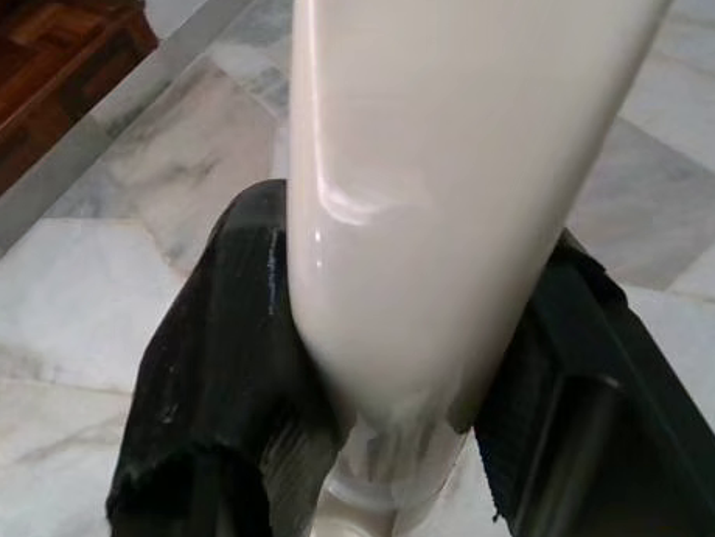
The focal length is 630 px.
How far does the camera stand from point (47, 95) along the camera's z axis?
3.246 feet

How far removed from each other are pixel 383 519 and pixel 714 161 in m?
0.969

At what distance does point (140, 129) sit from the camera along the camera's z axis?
1.147 m

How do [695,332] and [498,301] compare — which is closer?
[498,301]

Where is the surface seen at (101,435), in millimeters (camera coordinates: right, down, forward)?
(-342, 223, 838)

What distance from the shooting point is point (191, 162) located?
1.068 metres

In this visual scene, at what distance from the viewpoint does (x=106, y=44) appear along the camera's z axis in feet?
3.424

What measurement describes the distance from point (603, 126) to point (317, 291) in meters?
0.040

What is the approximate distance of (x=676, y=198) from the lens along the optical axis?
890mm

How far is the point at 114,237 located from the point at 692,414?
1.037 metres

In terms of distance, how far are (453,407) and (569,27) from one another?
0.043 metres

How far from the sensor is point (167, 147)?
110.5cm

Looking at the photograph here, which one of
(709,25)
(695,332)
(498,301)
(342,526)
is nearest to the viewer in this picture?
(498,301)

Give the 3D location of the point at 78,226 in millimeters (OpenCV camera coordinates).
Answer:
(-477, -71, 1044)

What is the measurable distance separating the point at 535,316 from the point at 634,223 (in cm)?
89.4

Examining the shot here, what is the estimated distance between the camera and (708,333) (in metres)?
0.815

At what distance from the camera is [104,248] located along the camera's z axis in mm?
1004

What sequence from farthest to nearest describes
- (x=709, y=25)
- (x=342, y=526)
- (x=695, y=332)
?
(x=709, y=25)
(x=695, y=332)
(x=342, y=526)

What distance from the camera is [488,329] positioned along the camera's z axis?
6.2 centimetres

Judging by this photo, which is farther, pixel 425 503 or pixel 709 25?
pixel 709 25

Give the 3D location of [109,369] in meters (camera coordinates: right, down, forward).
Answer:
(-0.352, 0.144, 0.884)

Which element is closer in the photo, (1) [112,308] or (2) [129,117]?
(1) [112,308]
